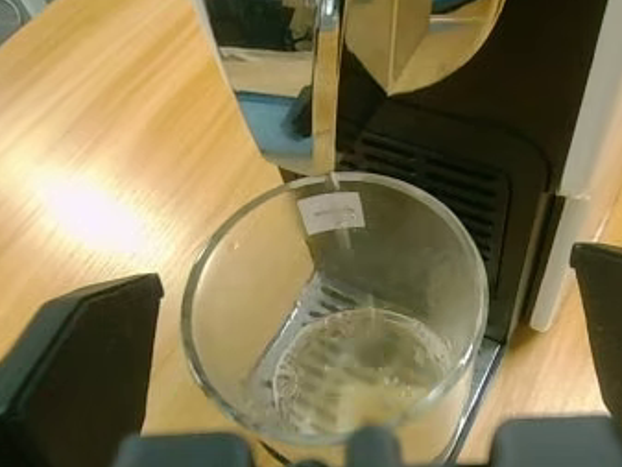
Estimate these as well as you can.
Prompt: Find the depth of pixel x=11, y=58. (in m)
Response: about 0.422 m

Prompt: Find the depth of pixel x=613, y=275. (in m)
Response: about 0.099 m

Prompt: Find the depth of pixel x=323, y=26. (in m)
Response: about 0.088 m

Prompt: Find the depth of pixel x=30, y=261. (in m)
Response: about 0.303 m

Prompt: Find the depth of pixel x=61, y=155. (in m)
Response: about 0.349 m

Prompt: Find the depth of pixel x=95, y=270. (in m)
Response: about 0.291 m

